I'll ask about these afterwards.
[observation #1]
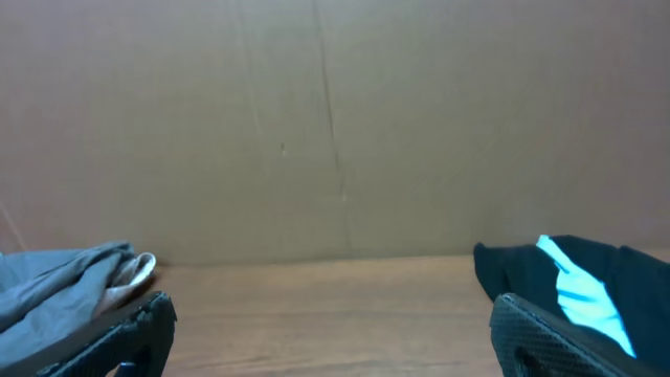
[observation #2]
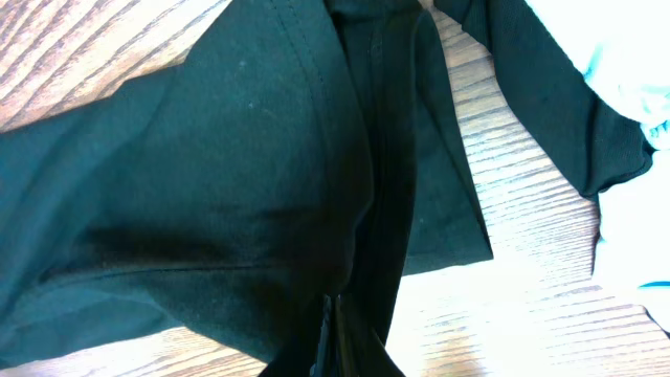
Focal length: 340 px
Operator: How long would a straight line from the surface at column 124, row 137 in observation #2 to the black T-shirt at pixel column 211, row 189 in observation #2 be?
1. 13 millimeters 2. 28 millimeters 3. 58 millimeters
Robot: 3
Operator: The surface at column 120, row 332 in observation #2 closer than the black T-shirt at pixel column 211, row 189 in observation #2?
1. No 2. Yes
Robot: 1
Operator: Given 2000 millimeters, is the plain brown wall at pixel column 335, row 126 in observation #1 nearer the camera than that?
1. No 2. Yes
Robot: 2
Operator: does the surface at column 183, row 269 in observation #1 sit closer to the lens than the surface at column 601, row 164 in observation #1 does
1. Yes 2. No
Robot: 2
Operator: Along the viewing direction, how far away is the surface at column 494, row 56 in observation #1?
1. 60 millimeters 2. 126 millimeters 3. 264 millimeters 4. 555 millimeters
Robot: 4
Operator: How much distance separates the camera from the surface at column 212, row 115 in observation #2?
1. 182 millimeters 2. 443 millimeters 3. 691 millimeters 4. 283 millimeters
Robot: 1
